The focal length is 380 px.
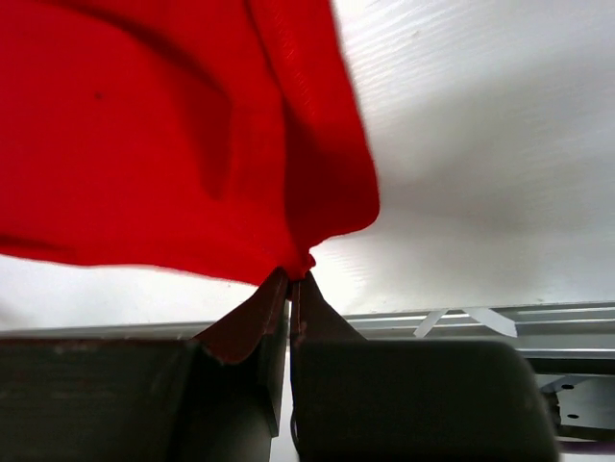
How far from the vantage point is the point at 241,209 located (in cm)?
19.6

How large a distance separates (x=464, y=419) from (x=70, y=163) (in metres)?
0.250

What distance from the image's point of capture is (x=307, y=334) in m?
0.082

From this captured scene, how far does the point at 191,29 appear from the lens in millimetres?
141

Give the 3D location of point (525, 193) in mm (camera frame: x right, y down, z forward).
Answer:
(89, -17, 152)

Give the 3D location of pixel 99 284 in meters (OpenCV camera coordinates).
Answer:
(-0.188, 0.043, 0.336)

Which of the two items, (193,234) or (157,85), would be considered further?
(193,234)

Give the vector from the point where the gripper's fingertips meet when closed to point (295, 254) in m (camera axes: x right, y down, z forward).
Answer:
(0.000, -0.008, 0.034)

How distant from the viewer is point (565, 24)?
0.110m

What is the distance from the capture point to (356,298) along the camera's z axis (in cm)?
23.6

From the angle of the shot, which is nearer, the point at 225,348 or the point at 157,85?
the point at 225,348

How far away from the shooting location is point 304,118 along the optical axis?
153 millimetres

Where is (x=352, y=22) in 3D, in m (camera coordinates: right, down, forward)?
(0.015, -0.072, 0.126)

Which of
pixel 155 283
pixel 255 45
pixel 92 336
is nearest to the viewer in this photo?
pixel 255 45

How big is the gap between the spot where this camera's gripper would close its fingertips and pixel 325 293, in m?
0.096

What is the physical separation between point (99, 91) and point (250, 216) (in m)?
0.092

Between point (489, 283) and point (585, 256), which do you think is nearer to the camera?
point (585, 256)

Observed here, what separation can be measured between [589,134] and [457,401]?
13.9 cm

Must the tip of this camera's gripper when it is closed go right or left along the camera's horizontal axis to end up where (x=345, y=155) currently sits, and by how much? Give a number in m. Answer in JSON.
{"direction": "right", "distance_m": 0.022}

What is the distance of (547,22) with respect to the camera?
111 mm

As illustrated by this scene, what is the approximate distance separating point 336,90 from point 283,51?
0.95 inches

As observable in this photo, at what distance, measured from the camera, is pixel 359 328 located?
10.20 inches

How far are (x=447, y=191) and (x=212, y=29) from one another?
11.4 cm

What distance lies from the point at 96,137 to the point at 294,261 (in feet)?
0.410

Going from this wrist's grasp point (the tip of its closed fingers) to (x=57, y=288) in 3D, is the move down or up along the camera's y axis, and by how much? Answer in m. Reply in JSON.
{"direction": "down", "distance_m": 0.035}

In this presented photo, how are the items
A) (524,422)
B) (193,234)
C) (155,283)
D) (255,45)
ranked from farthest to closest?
(155,283), (193,234), (255,45), (524,422)

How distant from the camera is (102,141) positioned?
0.653ft
